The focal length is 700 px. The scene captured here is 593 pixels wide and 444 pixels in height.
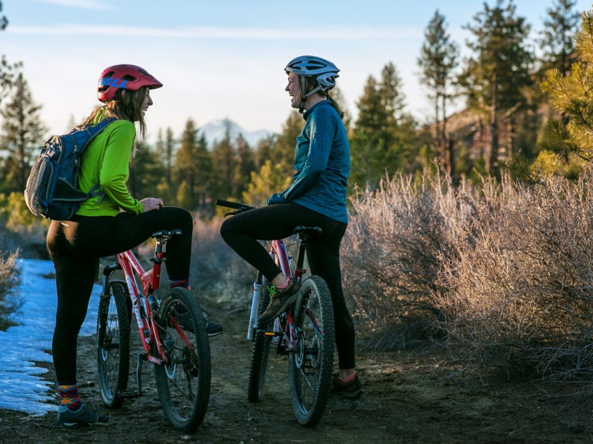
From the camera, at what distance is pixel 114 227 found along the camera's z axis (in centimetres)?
413

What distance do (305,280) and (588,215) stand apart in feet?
7.18

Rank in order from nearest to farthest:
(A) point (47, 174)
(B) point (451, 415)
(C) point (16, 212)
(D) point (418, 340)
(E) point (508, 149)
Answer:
(A) point (47, 174), (B) point (451, 415), (D) point (418, 340), (C) point (16, 212), (E) point (508, 149)

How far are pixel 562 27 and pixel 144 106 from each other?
45546mm

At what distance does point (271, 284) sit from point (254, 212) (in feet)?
1.62

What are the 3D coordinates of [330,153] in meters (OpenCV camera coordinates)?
(0.23, -0.46, 4.71)

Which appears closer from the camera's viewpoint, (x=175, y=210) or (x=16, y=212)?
(x=175, y=210)

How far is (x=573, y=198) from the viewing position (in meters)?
5.21

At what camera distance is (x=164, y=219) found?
421 centimetres

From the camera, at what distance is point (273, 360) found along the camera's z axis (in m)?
6.95

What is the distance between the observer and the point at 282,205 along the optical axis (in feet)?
15.1

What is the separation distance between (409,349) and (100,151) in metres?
4.04

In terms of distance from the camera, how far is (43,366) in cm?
635

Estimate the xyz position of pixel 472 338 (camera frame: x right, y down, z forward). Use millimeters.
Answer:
(1403, 930, 5585)

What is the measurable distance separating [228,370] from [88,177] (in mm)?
3000

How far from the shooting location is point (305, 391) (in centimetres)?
455

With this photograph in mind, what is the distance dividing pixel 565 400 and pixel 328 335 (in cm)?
182

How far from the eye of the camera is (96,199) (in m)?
4.08

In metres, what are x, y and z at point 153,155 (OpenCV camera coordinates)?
(-16.11, -7.54, 79.02)

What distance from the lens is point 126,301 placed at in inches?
188

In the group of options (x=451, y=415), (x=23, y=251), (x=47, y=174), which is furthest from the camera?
(x=23, y=251)

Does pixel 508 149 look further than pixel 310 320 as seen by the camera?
Yes

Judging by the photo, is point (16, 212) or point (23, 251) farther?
point (16, 212)
